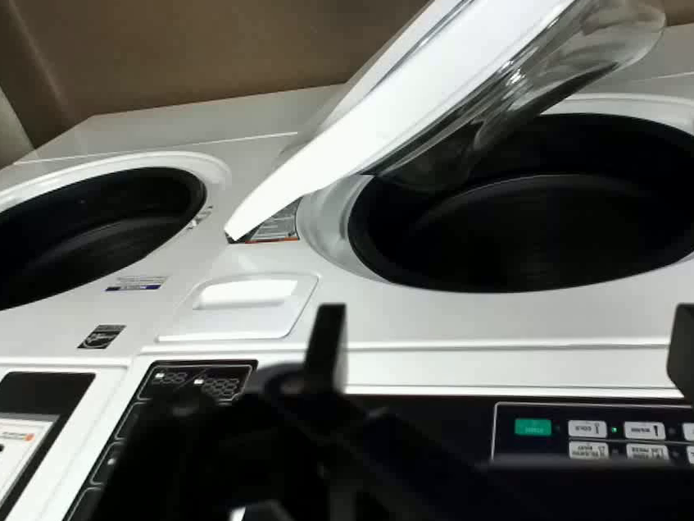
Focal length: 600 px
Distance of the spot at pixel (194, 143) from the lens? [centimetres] ~110.7 cm.
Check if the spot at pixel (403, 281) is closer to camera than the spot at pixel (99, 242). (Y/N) Y.
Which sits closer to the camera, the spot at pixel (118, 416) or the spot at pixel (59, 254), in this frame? The spot at pixel (118, 416).
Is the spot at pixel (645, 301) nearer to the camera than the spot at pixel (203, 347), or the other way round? The spot at pixel (645, 301).
